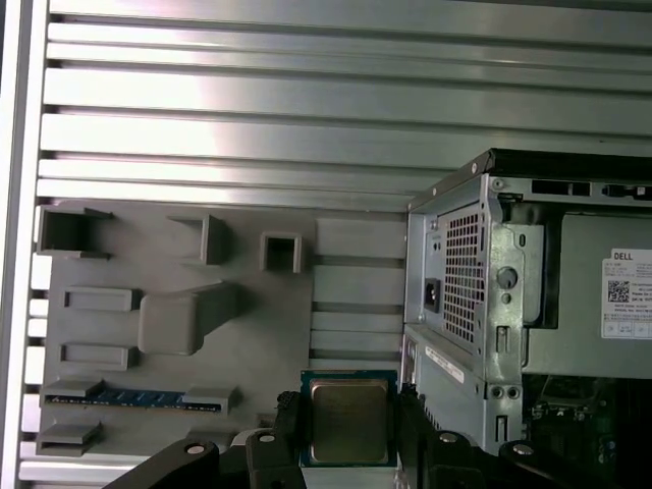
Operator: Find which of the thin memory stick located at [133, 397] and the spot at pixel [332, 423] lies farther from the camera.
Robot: thin memory stick located at [133, 397]
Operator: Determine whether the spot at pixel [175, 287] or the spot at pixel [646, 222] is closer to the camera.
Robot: spot at pixel [646, 222]
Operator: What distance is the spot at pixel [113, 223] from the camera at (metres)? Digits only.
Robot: 0.338
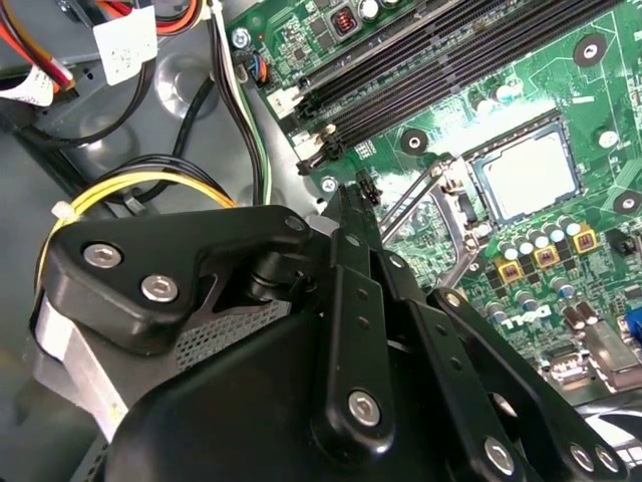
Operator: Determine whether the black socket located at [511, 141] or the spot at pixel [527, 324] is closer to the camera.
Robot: black socket located at [511, 141]
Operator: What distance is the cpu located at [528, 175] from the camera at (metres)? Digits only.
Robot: 0.176
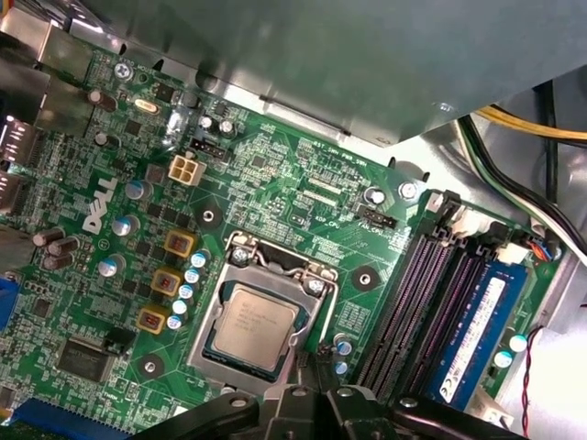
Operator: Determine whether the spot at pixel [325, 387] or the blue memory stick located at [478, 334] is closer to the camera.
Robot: spot at pixel [325, 387]
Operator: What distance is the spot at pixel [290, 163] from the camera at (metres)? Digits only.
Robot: 0.160
